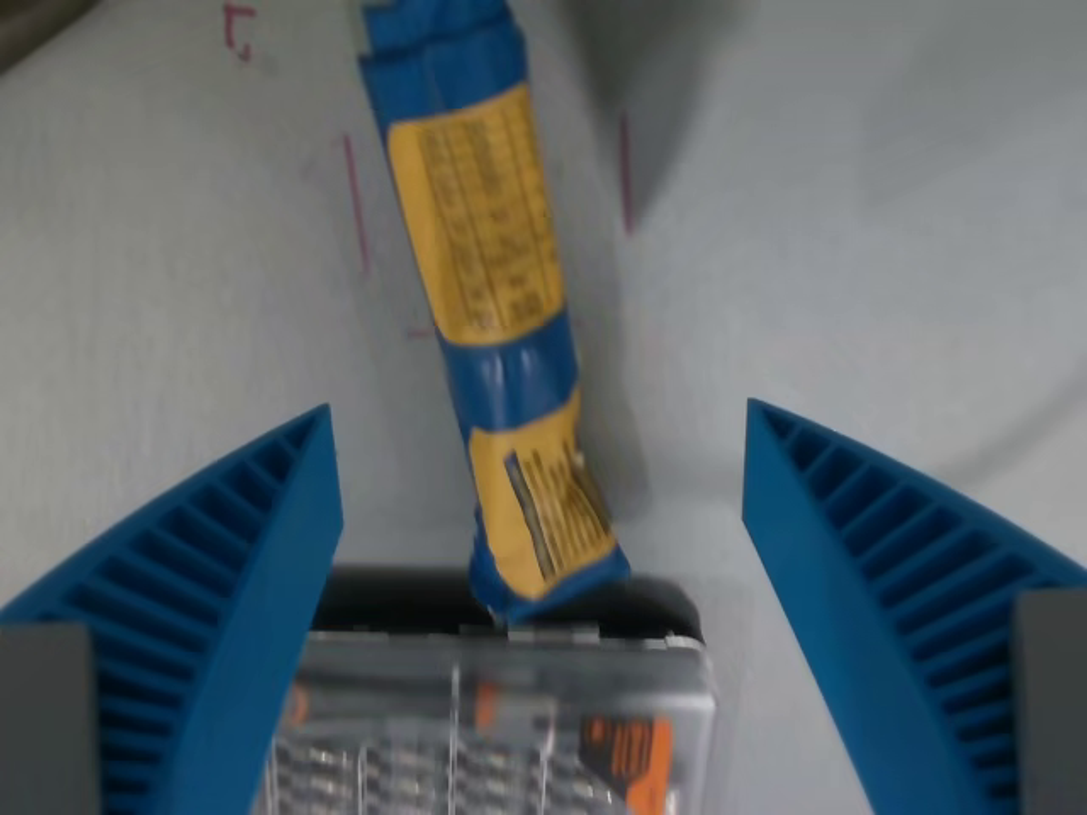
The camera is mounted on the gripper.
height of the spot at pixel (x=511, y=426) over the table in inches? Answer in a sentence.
Relative to the table, the height of the spot at pixel (x=511, y=426) is 1.3 inches.
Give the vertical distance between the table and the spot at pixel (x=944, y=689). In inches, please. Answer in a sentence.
Measured up from the table, the spot at pixel (x=944, y=689) is at 6.7 inches.
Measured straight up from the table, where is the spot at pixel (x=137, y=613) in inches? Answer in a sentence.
Measured up from the table, the spot at pixel (x=137, y=613) is at 6.4 inches.
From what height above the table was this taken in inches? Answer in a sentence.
The lens's height over the table is 9.8 inches.
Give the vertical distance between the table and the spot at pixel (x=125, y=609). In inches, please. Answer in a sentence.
The spot at pixel (x=125, y=609) is 6.4 inches above the table.
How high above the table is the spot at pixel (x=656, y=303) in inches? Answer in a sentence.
Relative to the table, the height of the spot at pixel (x=656, y=303) is 0.0 inches.
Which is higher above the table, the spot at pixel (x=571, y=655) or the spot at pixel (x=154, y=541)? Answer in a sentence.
The one that's higher is the spot at pixel (x=154, y=541).
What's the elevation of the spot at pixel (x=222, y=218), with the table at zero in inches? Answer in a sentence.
Measured up from the table, the spot at pixel (x=222, y=218) is at 0.0 inches.
